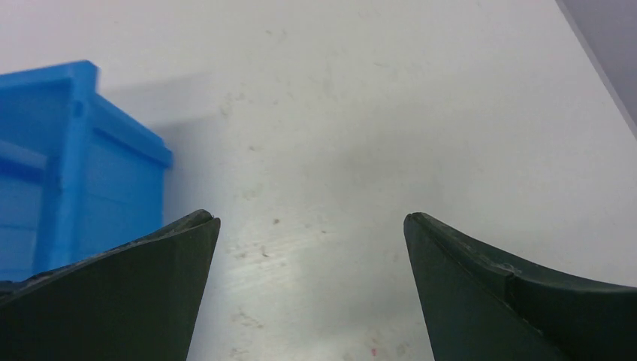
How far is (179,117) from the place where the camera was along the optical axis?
1.077 feet

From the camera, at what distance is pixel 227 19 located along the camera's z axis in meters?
0.35

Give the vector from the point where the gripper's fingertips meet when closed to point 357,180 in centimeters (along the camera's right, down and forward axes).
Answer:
(3.9, -1.8, 14.0)

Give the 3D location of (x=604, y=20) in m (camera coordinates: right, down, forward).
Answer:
(0.256, -0.142, 0.287)

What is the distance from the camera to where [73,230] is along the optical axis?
0.628 ft

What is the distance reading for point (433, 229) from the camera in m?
0.12

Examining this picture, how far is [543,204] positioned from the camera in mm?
264

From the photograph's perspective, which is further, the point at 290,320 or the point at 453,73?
the point at 453,73

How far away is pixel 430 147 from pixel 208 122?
213 millimetres

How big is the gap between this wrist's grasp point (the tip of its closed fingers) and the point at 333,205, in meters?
0.14

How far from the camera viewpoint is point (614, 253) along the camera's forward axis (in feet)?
0.81

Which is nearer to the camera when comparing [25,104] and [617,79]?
[25,104]

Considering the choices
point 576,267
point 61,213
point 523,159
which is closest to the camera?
point 61,213

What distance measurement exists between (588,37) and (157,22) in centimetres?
43.7

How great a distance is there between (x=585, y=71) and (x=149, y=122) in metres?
0.42

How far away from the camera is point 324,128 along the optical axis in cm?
30.6

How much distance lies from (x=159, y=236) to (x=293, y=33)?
0.948 ft

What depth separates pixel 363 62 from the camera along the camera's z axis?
320 mm

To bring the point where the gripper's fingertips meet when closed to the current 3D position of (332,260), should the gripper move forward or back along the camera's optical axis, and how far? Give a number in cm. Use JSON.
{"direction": "forward", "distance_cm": 12.4}

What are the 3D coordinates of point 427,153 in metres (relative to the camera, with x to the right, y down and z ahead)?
(0.099, -0.023, 0.288)

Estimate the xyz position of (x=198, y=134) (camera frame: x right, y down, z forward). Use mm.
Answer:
(-116, -44, 321)

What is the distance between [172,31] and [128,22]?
5.9cm

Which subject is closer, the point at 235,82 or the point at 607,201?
the point at 607,201

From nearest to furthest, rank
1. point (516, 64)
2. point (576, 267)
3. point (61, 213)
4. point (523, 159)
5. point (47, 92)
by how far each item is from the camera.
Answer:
point (61, 213), point (47, 92), point (576, 267), point (523, 159), point (516, 64)

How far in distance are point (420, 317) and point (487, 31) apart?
0.27m

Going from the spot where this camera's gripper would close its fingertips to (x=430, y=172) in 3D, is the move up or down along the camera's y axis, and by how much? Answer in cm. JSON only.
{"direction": "up", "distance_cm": 2.5}

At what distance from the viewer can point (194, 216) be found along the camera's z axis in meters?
0.13
